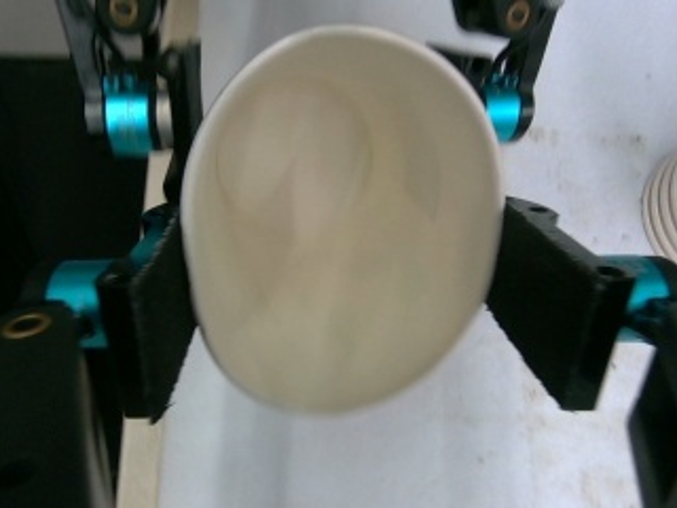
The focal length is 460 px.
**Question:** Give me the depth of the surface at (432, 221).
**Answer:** 0.107 meters

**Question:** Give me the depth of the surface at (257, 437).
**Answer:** 0.169 meters

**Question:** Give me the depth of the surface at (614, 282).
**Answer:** 0.072 meters

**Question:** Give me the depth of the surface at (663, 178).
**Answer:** 0.215 meters

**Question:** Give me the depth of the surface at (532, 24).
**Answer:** 0.112 meters

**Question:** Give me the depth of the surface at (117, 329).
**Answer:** 0.069 meters

